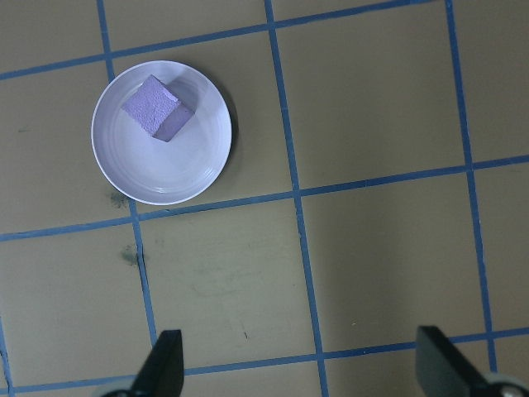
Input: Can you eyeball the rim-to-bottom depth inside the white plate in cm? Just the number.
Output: 2.2
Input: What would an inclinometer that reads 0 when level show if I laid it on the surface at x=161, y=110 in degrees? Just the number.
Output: 3
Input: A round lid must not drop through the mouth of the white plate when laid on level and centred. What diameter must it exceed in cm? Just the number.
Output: 18.8
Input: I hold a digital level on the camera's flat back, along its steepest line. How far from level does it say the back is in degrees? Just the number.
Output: 5
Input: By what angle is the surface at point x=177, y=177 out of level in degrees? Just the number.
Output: 6
